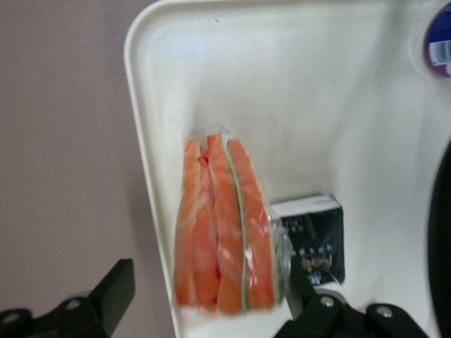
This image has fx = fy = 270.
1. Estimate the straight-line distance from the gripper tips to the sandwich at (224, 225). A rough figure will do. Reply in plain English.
3 cm.
